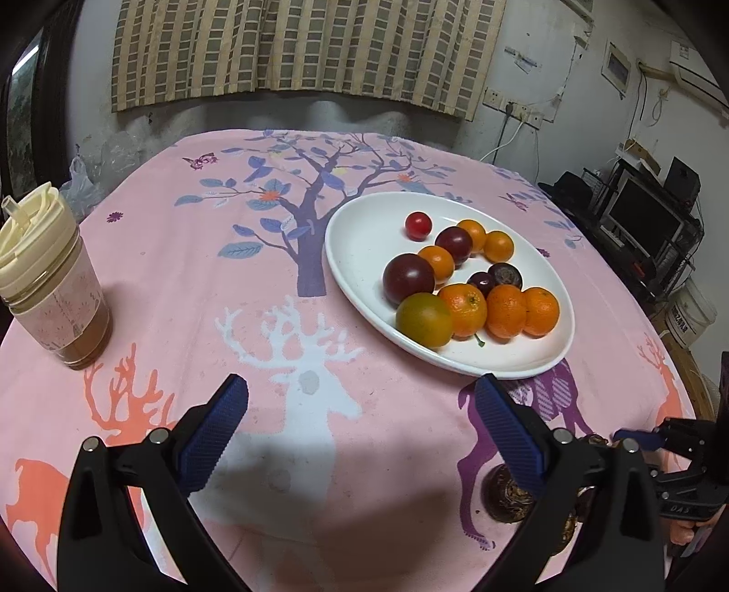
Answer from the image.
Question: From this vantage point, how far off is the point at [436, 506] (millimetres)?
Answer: The point at [436, 506] appears at a camera distance of 125 millimetres.

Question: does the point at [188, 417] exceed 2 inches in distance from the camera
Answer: Yes.

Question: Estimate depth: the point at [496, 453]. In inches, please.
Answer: The camera is separated from the point at [496, 453] by 6.0 inches.

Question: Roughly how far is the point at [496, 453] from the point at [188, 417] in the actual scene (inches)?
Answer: The Euclidean distance from the point at [496, 453] to the point at [188, 417] measures 7.1 inches.

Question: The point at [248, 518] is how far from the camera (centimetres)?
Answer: The range from the camera to the point at [248, 518] is 10.5 centimetres.

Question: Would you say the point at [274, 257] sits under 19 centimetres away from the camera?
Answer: No.

